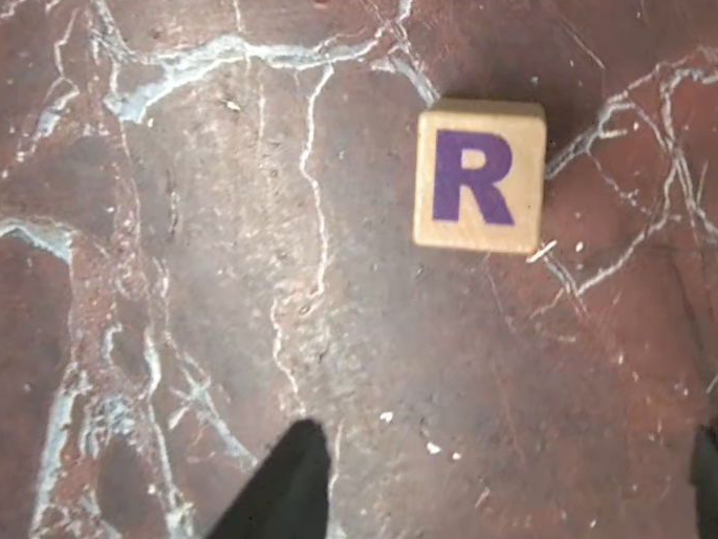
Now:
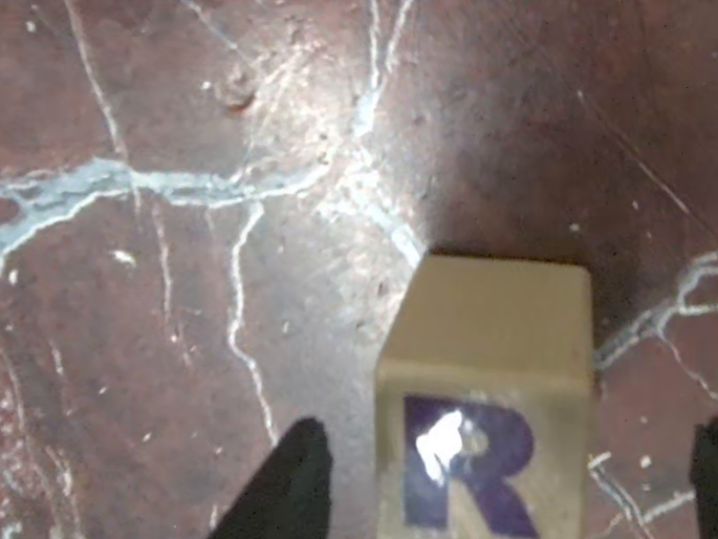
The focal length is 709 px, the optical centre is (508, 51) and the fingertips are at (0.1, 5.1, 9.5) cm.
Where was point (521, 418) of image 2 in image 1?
[505, 142]
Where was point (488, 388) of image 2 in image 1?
[487, 123]
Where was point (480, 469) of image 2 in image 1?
[479, 177]
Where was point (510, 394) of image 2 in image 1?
[499, 127]
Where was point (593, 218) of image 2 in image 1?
[546, 73]
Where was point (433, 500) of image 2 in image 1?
[451, 200]
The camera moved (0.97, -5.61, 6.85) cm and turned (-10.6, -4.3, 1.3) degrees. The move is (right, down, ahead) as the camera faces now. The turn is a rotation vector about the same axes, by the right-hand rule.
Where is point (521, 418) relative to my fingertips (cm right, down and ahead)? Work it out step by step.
Same point in image 1: (505, 142)
Lens distortion: small
Without the rotation = (505, 142) rotated by (10.6, 4.3, -1.3) degrees = (559, 10)
Shift in y = 10 − 418 = -408 px
Pixels from centre = 10 − 51 = -41 px
Depth = (focal length × move down − pixels from centre × move ahead) / shift = (709 × (-5.61) − (-41) × 6.85) / (-408) = (-3977.49 − (-280.85)) / (-408) = -3696.64 / (-408) = 9.1 cm
Right of the camera ≈ 0.2 cm
Down from the camera ≈ 4.4 cm
From the fingertips = (right, down, depth) − fingertips = (0.2, 4.4, 9.1) − (0.1, 5.1, 9.5) = (0.1, -0.7, -0.4) cm
Between the fingers? yes
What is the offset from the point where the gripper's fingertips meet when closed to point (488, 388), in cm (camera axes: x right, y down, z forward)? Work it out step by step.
Same point in image 1: (487, 123)
Lens distortion: small
Without the rotation = (487, 123) rotated by (10.6, 4.3, -1.3) degrees = (541, -9)
Shift in y = -9 − 388 = -397 px
Pixels from centre = -9 − 51 = -60 px
Depth = (focal length × move down − pixels from centre × move ahead) / shift = (709 × (-5.61) − (-60) × 6.85) / (-397) = (-3977.49 − (-411)) / (-397) = -3566.49 / (-397) = 9.0 cm
Right of the camera ≈ -0.3 cm
Down from the camera ≈ 4.0 cm
From the fingertips = (right, down, depth) − fingertips = (-0.3, 4.0, 9.0) − (0.1, 5.1, 9.5) = (-0.4, -1.1, -0.5) cm
Between the fingers? maybe
